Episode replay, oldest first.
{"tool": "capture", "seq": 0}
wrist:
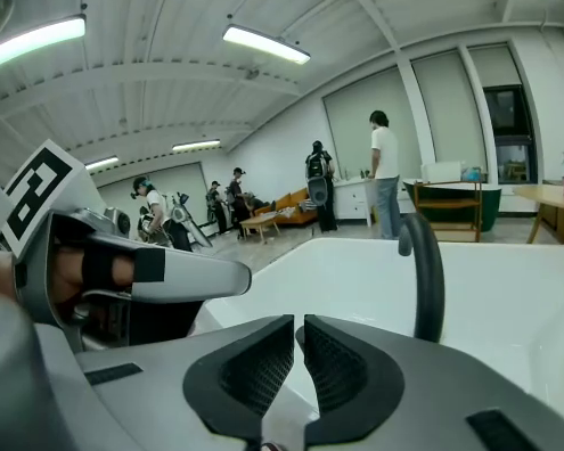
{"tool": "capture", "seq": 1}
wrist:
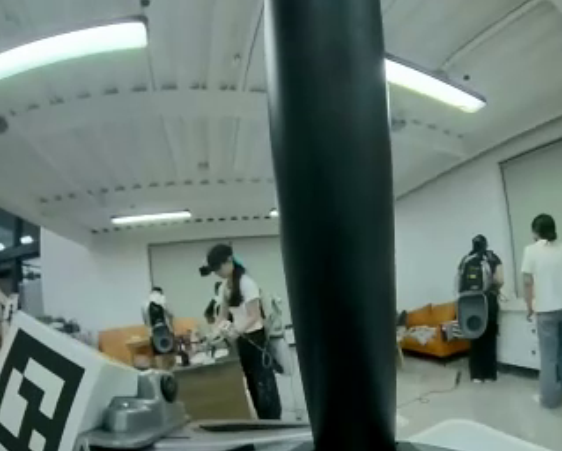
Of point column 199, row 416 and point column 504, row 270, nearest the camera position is point column 199, row 416.
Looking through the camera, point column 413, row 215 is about 410 cm away.
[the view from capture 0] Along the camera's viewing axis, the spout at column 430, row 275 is 9 cm out.
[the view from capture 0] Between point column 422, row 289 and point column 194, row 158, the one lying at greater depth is point column 194, row 158.
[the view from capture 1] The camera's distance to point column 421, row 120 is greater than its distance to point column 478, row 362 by 82 cm.
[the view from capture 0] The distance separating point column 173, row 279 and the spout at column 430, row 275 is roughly 18 cm.
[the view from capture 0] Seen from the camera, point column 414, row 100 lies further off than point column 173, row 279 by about 169 cm.
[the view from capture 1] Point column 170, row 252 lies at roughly 540 cm from the camera.
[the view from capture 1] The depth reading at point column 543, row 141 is 209 cm.
